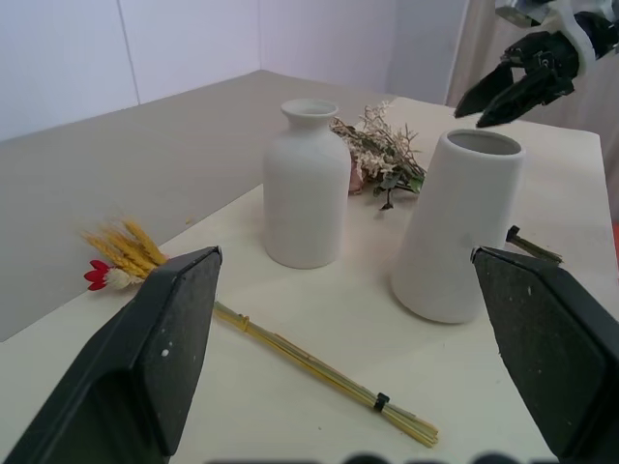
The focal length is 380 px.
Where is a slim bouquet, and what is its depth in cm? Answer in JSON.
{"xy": [243, 324], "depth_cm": 27.7}
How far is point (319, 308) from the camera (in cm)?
30.3
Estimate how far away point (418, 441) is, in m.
0.219
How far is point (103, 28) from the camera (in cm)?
62.6
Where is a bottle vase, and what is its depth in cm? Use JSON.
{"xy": [307, 183], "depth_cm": 29.6}
